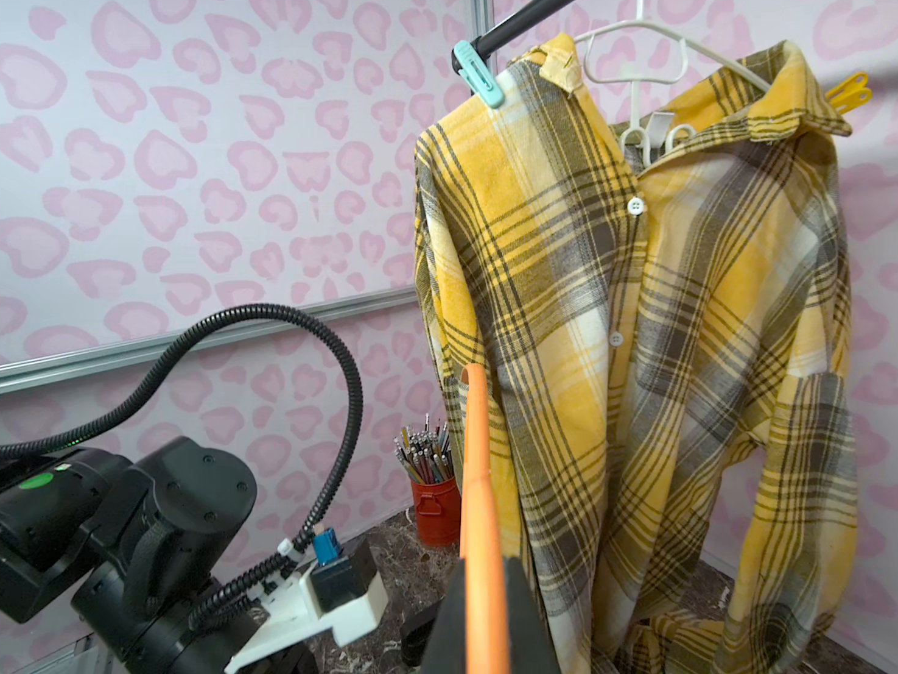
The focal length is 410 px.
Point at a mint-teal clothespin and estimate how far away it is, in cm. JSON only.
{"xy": [476, 76], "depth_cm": 30.6}
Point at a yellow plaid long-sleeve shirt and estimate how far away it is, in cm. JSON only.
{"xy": [631, 322], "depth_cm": 35.9}
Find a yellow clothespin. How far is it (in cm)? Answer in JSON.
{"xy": [849, 91], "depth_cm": 31.6}
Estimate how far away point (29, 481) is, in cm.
26.0
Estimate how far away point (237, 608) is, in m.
0.26
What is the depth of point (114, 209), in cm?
57.1
